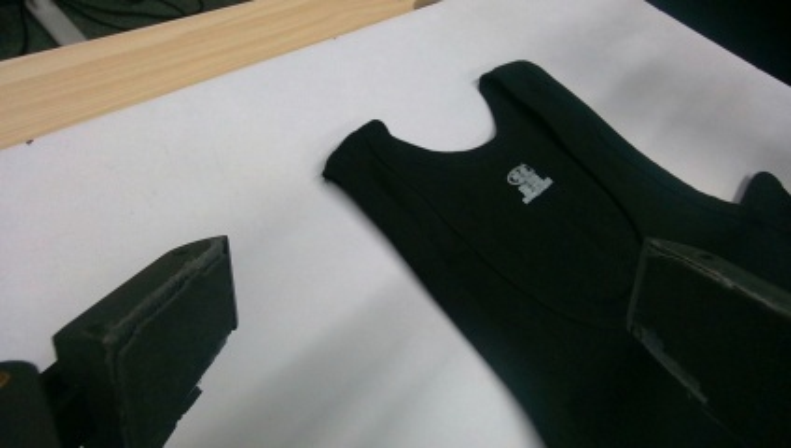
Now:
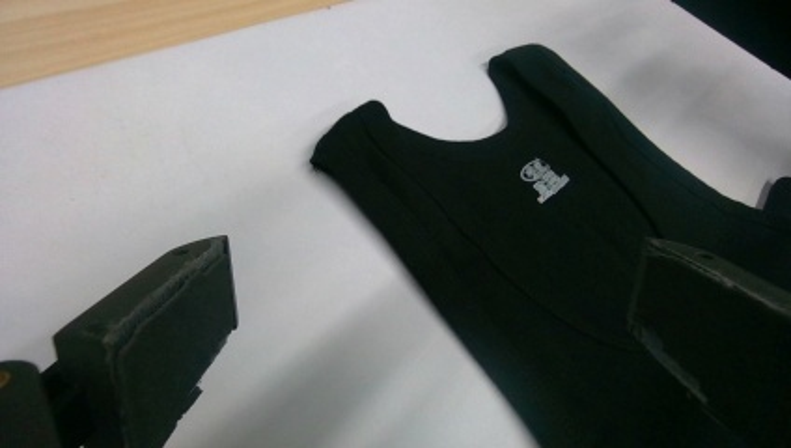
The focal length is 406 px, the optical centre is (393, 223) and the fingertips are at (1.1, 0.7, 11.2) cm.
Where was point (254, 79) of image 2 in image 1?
[273, 105]
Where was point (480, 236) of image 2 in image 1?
[470, 234]
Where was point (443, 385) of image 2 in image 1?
[440, 367]
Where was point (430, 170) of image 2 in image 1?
[425, 178]
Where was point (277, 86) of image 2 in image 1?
[292, 111]
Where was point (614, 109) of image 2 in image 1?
[595, 116]
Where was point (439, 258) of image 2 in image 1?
[434, 255]
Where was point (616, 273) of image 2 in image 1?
[594, 263]
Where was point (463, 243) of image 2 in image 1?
[455, 241]
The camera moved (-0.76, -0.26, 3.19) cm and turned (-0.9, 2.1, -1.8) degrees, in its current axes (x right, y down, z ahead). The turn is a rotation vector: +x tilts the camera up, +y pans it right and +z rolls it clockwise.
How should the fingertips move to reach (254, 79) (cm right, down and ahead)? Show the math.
Same point in image 1: (273, 105)
Lens distortion: small
Without the rotation = (273, 105) rotated by (0.9, -2.1, 1.8) degrees = (260, 93)
Shift in y = 93 − 79 = 14 px
Pixels from centre = 93 − 223 = -130 px
Depth = (focal length × move down − pixels from centre × move ahead) ÷ shift = (406 × (-0.26) − (-130) × 3.19) ÷ 14 = (-105.56 − (-414.7)) ÷ 14 = 309.14 ÷ 14 = 22.1 cm
Right of the camera = (x − centre x) × depth ÷ focal length = (254 − 393) × 22.1 ÷ 406 = -7.6 cm
Down from the camera = (y − centre y) × depth ÷ focal length = (79 − 223) × 22.1 ÷ 406 = -7.8 cm
Offset = (right, down, depth) − fingertips = (-7.6, -7.8, 22.1) − (1.1, 0.7, 11.2) = (-8.7, -8.5, 10.9) cm
Between the fingers? no
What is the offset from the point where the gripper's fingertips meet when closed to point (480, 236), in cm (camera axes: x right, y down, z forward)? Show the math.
Same point in image 1: (470, 234)
Lens distortion: small
Without the rotation = (470, 234) rotated by (0.9, -2.1, 1.8) degrees = (454, 230)
Shift in x = 454 − 480 = -26 px
Pixels from centre = 454 − 393 = 61 px
Depth = (focal length × move right − pixels from centre × move ahead) ÷ shift = (406 × (-0.76) − 61 × 3.19) ÷ (-26) = (-308.56 − 194.59) ÷ (-26) = -503.15 ÷ (-26) = 19.4 cm
Right of the camera = (x − centre x) × depth ÷ focal length = (480 − 393) × 19.4 ÷ 406 = 4.2 cm
Down from the camera = (y − centre y) × depth ÷ focal length = (236 − 223) × 19.4 ÷ 406 = 0.6 cm
Offset = (right, down, depth) − fingertips = (4.2, 0.6, 19.4) − (1.1, 0.7, 11.2) = (3.1, -0.1, 8.2) cm
Between the fingers? no
